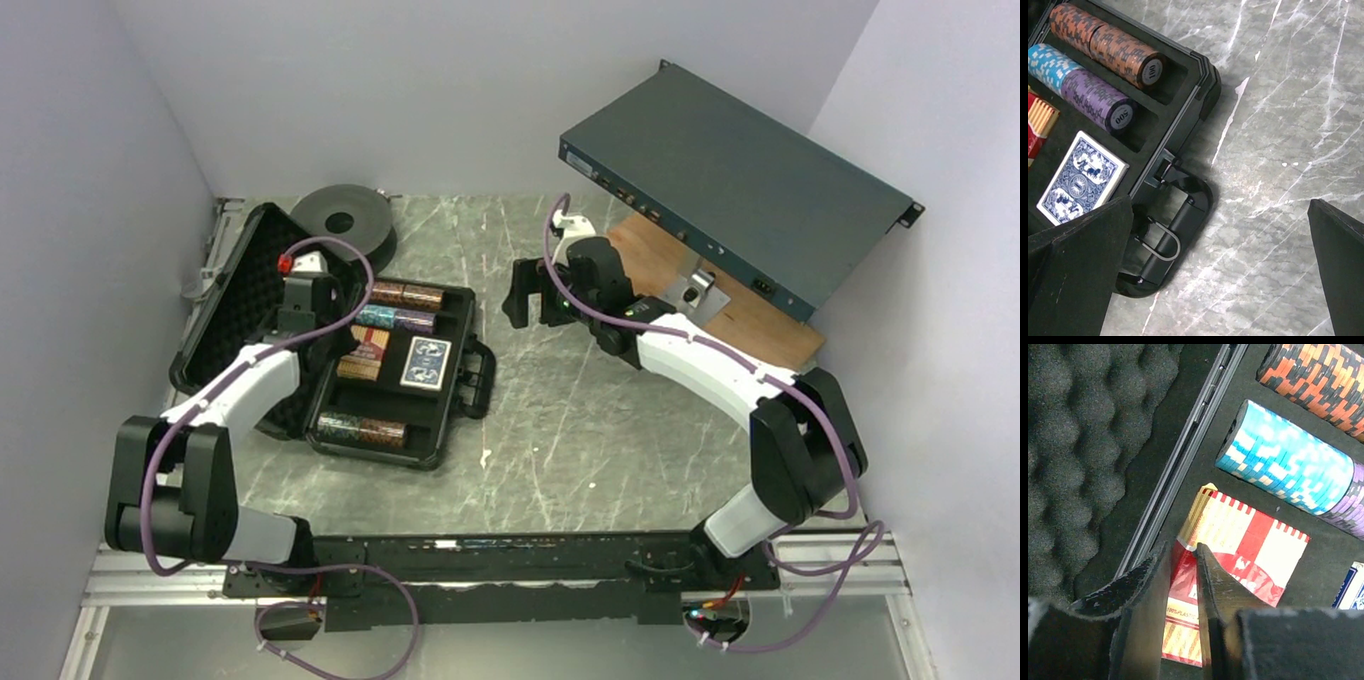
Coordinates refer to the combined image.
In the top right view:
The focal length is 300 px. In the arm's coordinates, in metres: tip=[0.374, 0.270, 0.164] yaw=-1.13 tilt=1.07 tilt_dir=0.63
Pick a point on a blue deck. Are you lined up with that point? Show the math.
Blue deck: at (1083, 178)
Going straight down, the gripper lands at: (1276, 210)
Error right in the picture ~ -0.171 m
Error up in the picture ~ 0.030 m
Picture right, in the arm's axes = (cos(yaw), sin(yaw)) = (cos(-1.13), sin(-1.13)) = (0.427, -0.904)
Picture up, in the arm's axes = (-sin(yaw), cos(yaw)) = (0.904, 0.427)
Move = error right * picture right + error up * picture up = -0.171 * (0.427, -0.904) + 0.030 * (0.904, 0.427) = (-0.046, 0.167) m
New position = tip + move = (0.374, 0.270) + (-0.046, 0.167) = (0.328, 0.437) m
Distance to move = sqrt((-0.046)**2 + 0.167**2) = 0.173 m
Lined up (within 0.02 m)? 0.173 >= 0.02, so no
